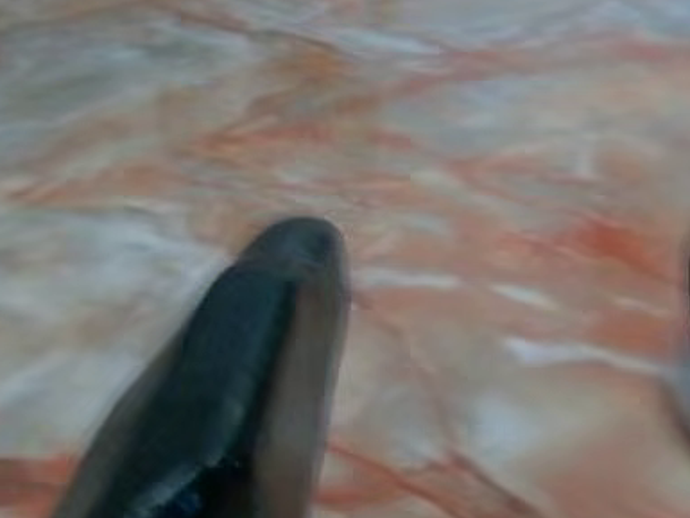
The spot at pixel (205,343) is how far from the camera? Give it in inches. The depth is 2.6 in.
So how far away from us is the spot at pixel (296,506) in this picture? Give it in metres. Roughly 0.069 m from the viewpoint.
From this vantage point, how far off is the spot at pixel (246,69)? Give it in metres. Depth: 0.479 m.
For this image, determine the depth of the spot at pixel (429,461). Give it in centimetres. That's 17.4 cm.
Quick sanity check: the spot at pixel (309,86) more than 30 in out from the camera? No.
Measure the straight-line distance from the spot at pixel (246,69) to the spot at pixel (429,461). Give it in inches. About 14.2 in.
